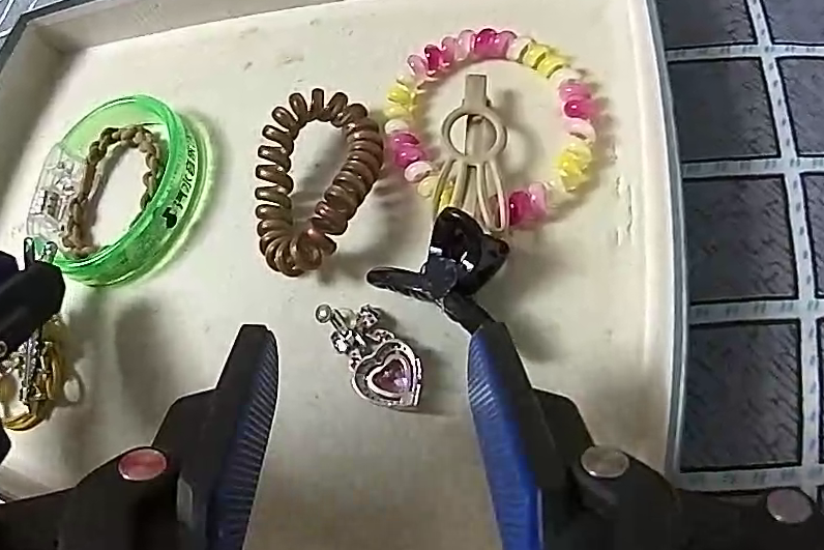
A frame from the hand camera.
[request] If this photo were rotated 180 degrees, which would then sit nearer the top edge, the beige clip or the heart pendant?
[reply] the heart pendant
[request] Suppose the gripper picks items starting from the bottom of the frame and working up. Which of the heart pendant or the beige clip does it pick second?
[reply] the beige clip
